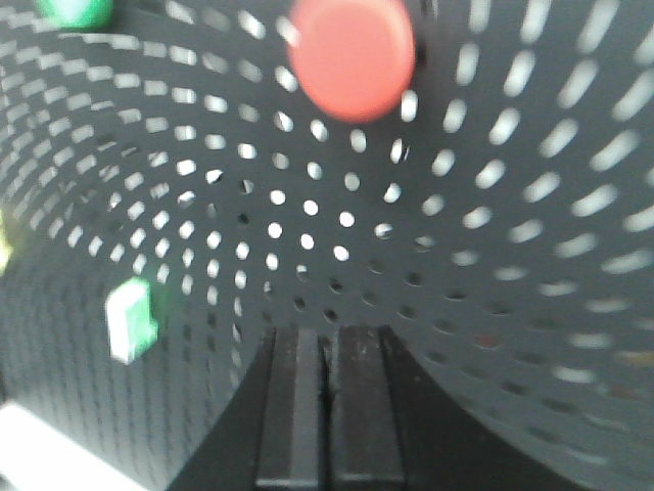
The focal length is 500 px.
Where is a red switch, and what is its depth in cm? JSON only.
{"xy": [353, 53], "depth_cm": 15.9}
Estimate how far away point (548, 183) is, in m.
0.173
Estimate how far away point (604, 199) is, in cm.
16.7
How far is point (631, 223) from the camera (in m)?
0.166
